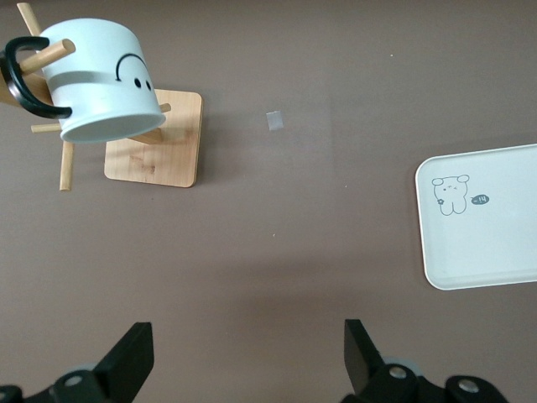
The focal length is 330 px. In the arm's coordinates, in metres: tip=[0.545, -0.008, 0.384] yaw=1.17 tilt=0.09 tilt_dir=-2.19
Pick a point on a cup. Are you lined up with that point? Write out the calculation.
Cup: at (101, 90)
Going straight down, the gripper lands at: (285, 225)
Error right in the picture ≈ -0.130 m
Error up in the picture ≈ 0.149 m
Picture right, in the arm's axes = (cos(yaw), sin(yaw)) = (cos(1.17), sin(1.17)) = (0.390, 0.921)
Picture up, in the arm's axes = (-sin(yaw), cos(yaw)) = (-0.921, 0.390)
Move = error right * picture right + error up * picture up = -0.130 * (0.390, 0.921) + 0.149 * (-0.921, 0.390) = (-0.188, -0.062) m
Target = tip + move = (0.545, -0.008) + (-0.188, -0.062) = (0.357, -0.070) m
Distance to move = sqrt((-0.188)^2 + (-0.062)^2) = 0.198 m
Lined up (within 0.02 m)? 0.198 >= 0.02, so no
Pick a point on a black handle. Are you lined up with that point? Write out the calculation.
Black handle: at (34, 44)
Going straight down, the gripper lands at: (285, 225)
Error right in the picture ≈ -0.169 m
Error up in the picture ≈ 0.179 m
Picture right, in the arm's axes = (cos(yaw), sin(yaw)) = (cos(1.17), sin(1.17)) = (0.390, 0.921)
Picture up, in the arm's axes = (-sin(yaw), cos(yaw)) = (-0.921, 0.390)
Move = error right * picture right + error up * picture up = -0.169 * (0.390, 0.921) + 0.179 * (-0.921, 0.390) = (-0.231, -0.086) m
Target = tip + move = (0.545, -0.008) + (-0.231, -0.086) = (0.314, -0.094) m
Distance to move = sqrt((-0.231)^2 + (-0.086)^2) = 0.246 m
Lined up (within 0.02 m)? 0.246 >= 0.02, so no
